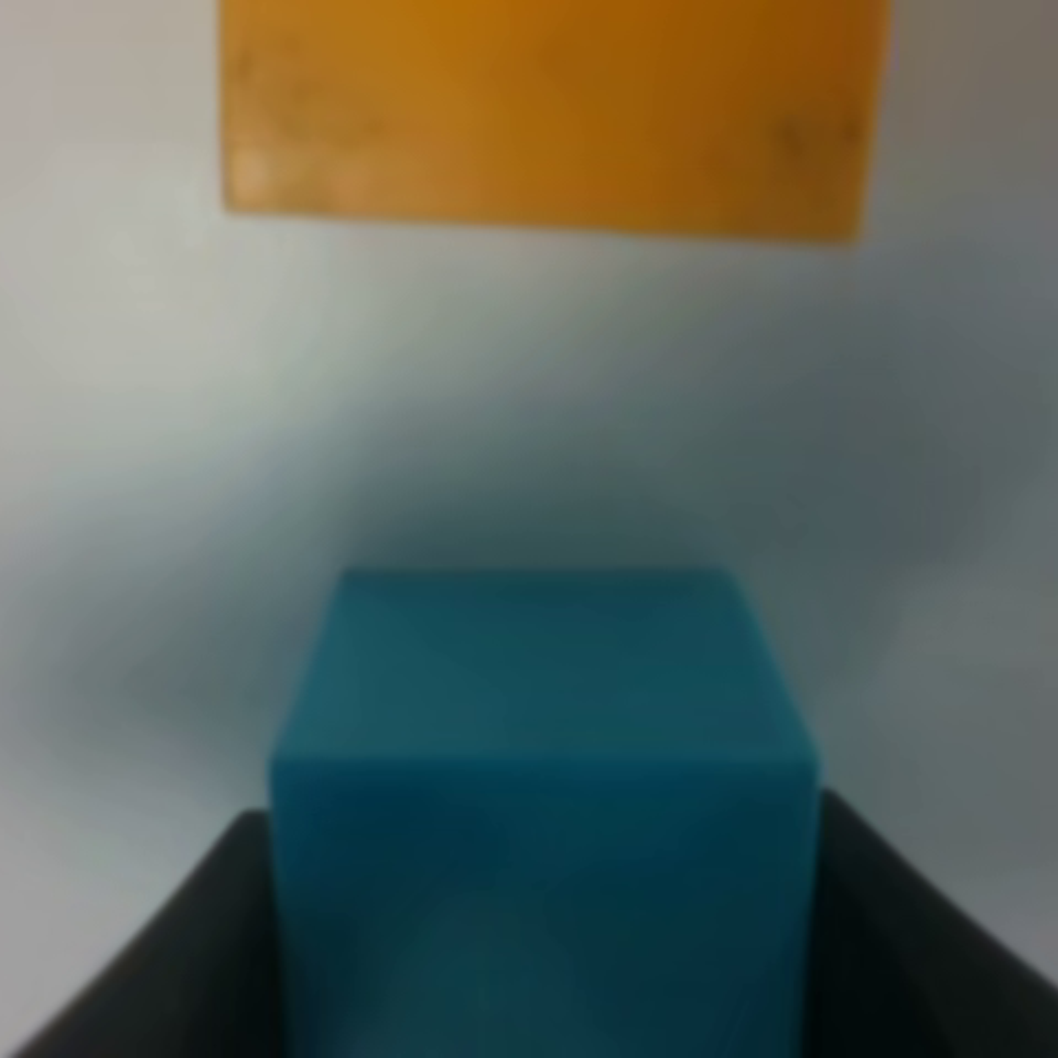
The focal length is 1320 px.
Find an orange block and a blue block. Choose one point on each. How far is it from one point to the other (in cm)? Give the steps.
Orange block: pixel (635, 115), depth ≈ 9.6 cm
Blue block: pixel (547, 776), depth ≈ 9.6 cm
Offset across the image ≈ 4.8 cm
Depth offset = 9.6 - 9.6 = 0.0 cm
Straight-line distance = sqrt(offset across the image^2 + depth offset^2) = sqrt(4.8^2 + 0.0^2) = 4.8 cm
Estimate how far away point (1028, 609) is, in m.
0.12
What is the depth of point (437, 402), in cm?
12.1
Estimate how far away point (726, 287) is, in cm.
11.8
